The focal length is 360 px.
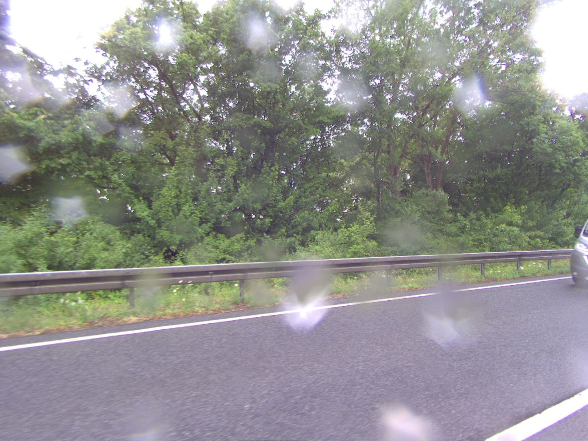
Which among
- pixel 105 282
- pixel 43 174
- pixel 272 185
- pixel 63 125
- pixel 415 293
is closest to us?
pixel 105 282

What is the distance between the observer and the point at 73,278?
5288 millimetres

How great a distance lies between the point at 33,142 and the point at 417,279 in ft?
32.6

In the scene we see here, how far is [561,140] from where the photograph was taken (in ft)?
58.6

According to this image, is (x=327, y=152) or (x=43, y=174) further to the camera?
(x=327, y=152)

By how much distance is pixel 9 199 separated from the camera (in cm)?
858

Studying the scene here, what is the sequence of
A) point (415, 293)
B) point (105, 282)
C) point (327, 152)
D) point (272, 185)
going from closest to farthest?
point (105, 282), point (415, 293), point (272, 185), point (327, 152)

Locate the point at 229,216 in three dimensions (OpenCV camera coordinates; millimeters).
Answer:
(-1856, -115, 10314)

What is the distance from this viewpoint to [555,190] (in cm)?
2275

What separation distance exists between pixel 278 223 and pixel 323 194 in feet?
10.4

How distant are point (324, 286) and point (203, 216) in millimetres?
3971

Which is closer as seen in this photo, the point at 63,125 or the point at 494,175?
the point at 63,125

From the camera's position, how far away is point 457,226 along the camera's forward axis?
1929cm

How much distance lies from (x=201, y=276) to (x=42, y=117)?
707cm

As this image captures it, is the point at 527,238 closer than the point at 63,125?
No

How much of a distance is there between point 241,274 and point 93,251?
3058 mm

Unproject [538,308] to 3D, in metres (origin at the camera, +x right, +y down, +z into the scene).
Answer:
(4.34, 1.51, 6.68)

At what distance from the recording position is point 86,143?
9.05m

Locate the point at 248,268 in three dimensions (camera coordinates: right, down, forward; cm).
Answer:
(-89, 89, 696)

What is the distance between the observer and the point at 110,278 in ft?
18.1

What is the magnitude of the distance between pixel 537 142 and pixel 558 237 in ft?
17.6

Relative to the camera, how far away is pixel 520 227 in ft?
63.2

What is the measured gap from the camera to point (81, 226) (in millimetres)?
8249
